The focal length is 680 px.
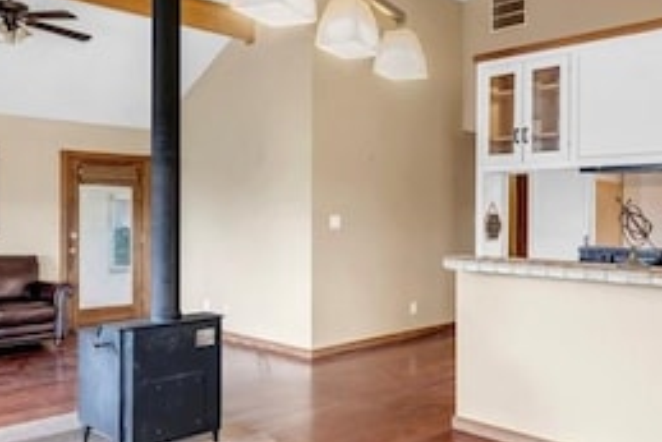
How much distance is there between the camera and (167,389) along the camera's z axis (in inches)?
140

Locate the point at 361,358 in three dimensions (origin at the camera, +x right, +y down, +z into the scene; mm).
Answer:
(296, 1200, 5916)

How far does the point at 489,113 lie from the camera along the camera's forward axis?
411 centimetres

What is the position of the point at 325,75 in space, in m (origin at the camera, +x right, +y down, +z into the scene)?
(-0.02, -1.28, 5.99)

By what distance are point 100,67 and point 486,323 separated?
5.09m

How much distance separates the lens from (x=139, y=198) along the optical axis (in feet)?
26.9

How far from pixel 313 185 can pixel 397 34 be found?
109 inches

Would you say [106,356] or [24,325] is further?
[24,325]

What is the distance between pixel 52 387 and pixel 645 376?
13.6ft

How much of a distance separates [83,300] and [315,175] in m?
3.49

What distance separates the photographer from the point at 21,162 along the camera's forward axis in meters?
7.36

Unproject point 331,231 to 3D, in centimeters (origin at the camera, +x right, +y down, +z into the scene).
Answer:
(3, 9, 609)

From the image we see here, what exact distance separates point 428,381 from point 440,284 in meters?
2.10

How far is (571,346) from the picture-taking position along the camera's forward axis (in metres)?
3.44

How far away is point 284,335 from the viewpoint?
6.21 meters

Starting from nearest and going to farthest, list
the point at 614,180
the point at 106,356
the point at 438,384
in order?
the point at 106,356, the point at 438,384, the point at 614,180

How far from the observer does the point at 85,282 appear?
789 centimetres

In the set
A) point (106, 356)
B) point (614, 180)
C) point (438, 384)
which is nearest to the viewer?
point (106, 356)

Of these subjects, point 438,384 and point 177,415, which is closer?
point 177,415

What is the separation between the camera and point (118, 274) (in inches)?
319

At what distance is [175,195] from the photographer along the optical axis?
3.72 meters

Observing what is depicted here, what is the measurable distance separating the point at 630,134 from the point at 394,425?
2.17 meters
